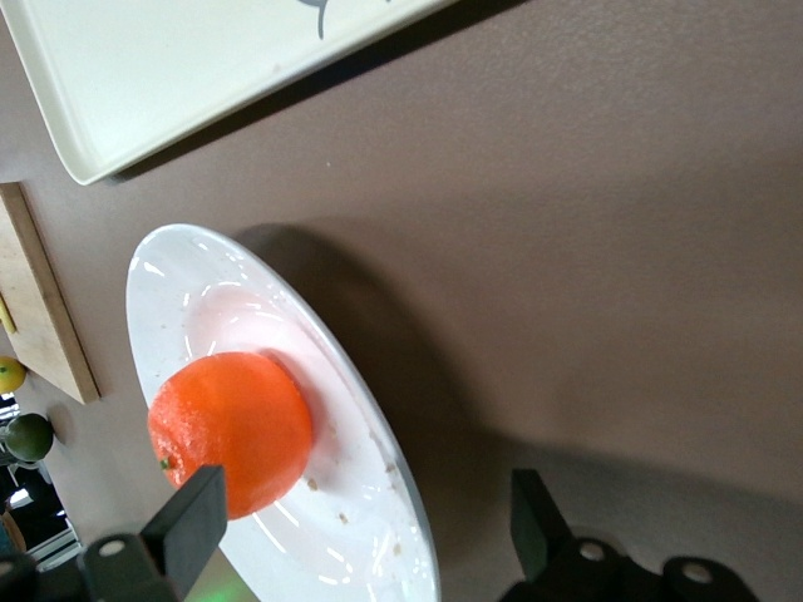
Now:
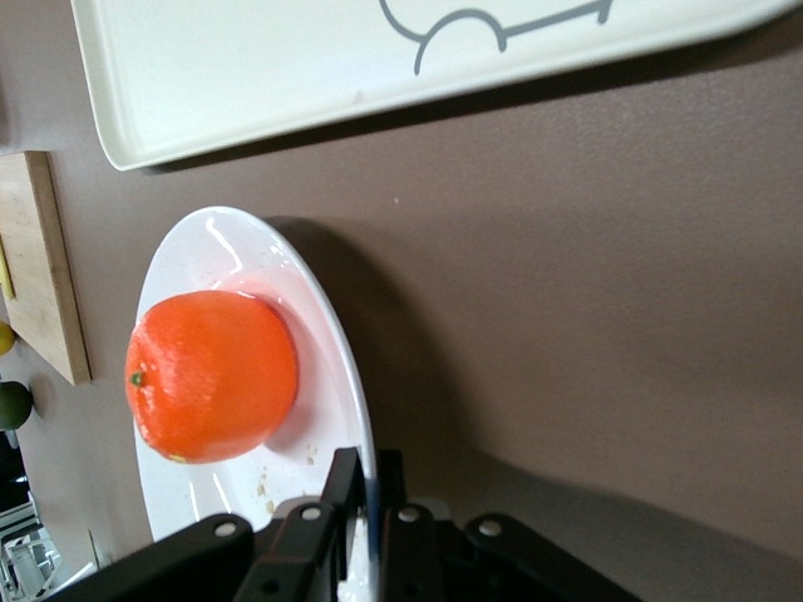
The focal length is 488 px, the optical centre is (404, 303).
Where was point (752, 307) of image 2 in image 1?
[638, 200]
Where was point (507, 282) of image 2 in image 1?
[434, 221]
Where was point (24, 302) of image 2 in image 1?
[25, 334]
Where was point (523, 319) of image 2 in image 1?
[454, 253]
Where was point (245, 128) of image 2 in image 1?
[186, 121]
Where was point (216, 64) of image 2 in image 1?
[150, 64]
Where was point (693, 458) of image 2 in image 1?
[616, 352]
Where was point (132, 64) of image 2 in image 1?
[77, 79]
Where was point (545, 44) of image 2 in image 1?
out of view
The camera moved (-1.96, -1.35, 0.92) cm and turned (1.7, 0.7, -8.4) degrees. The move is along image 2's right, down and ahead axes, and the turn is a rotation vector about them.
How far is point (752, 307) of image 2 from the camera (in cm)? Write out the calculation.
Same point in image 1: (638, 200)
Lens distortion: small
Without the rotation = (638, 200) rotated by (-1.7, -0.7, 8.4) degrees = (641, 250)
Disparity in x = 641 - 752 = -111 px
Pixels from centre = 641 - 404 = 237 px
Depth = (focal length * move right - pixels from centre * move ahead) / disparity = (488 * (-1.96) - 237 * 0.92) / (-111) = (-956.48 - 218.04) / (-111) = -1174.52 / (-111) = 10.6 cm
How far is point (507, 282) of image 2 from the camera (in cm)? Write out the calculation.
Same point in image 1: (434, 221)
Lens distortion: small
Without the rotation = (434, 221) rotated by (-1.7, -0.7, 8.4) degrees = (438, 241)
Disparity in x = 438 - 507 = -69 px
Pixels from centre = 438 - 404 = 34 px
Depth = (focal length * move right - pixels from centre * move ahead) / disparity = (488 * (-1.96) - 34 * 0.92) / (-69) = (-956.48 - 31.28) / (-69) = -987.76 / (-69) = 14.3 cm
